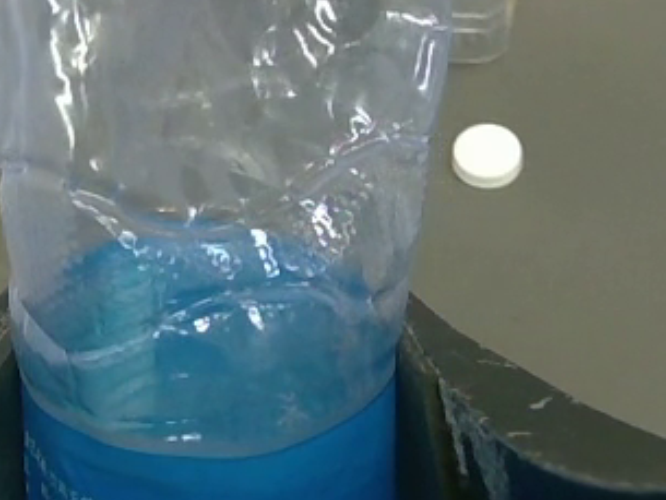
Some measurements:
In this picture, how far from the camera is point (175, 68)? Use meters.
0.082 m.
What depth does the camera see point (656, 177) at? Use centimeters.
51.5 cm.
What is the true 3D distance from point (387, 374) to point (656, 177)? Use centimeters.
45.6 cm.
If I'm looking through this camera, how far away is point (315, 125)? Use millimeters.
87 mm.
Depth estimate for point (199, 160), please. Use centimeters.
8.3 cm.
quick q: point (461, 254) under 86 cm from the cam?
Yes.
